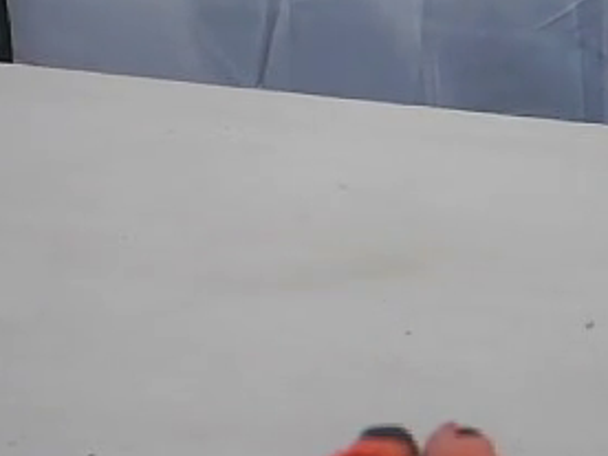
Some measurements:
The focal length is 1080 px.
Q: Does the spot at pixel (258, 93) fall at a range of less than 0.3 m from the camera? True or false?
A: False.
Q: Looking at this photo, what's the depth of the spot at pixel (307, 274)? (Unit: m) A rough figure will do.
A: That's 0.50 m.
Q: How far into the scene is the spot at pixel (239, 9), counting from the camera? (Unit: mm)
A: Its depth is about 778 mm.
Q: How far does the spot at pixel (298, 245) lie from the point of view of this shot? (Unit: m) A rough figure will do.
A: Estimated at 0.52 m.
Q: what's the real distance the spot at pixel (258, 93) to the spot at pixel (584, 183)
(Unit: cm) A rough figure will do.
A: Looks like 21 cm.
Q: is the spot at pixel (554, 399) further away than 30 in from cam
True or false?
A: False.
